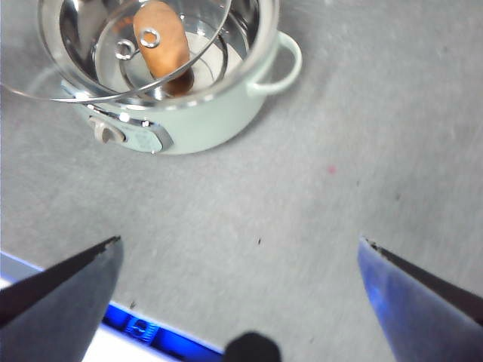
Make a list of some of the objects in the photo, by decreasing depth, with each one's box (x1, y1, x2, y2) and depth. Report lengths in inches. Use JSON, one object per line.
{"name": "light green electric pot", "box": [3, 0, 302, 155], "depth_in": 17.7}
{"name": "glass lid", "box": [1, 0, 231, 103], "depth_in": 14.0}

